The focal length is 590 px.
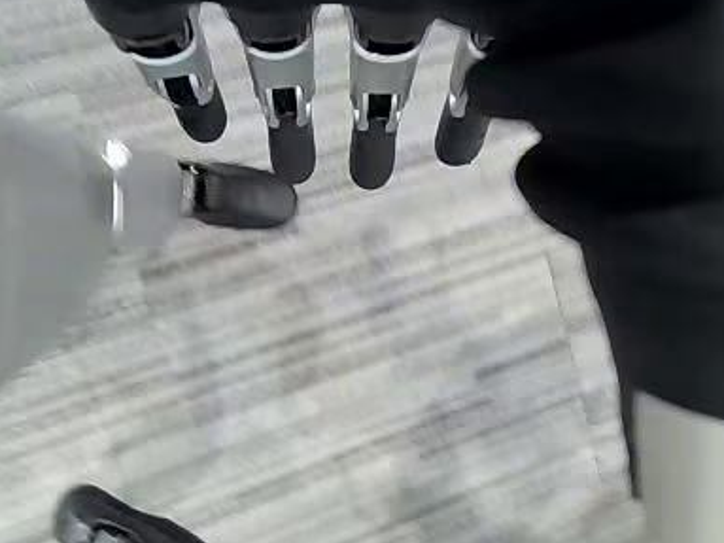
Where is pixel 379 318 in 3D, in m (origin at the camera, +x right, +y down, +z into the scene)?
(0.018, 0.050, 0.632)

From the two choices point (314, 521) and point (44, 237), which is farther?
point (314, 521)

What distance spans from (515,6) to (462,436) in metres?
0.665

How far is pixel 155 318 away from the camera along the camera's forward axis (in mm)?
581

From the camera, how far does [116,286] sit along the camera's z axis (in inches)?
22.37

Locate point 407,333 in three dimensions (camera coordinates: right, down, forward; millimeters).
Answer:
(49, 67, 643)

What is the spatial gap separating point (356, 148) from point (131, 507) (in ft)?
1.766

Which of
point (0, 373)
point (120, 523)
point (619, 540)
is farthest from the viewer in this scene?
point (619, 540)

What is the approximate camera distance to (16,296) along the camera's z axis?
0.197 m

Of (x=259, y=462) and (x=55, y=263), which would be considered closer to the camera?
(x=55, y=263)

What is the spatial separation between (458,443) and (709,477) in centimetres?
63.5

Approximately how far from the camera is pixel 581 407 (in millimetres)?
711

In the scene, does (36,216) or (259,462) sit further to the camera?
(259,462)

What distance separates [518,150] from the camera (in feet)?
2.084

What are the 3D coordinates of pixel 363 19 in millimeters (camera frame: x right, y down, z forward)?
(0, -52, 121)

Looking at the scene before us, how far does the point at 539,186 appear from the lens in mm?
72

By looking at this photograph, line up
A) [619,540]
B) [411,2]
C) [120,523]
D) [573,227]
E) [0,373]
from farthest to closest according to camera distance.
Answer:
[619,540] → [120,523] → [0,373] → [411,2] → [573,227]

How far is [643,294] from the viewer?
65 millimetres

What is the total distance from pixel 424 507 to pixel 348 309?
0.250 metres

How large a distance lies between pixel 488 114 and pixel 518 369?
64.2cm

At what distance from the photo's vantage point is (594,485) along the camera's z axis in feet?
2.416

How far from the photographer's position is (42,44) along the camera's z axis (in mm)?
514
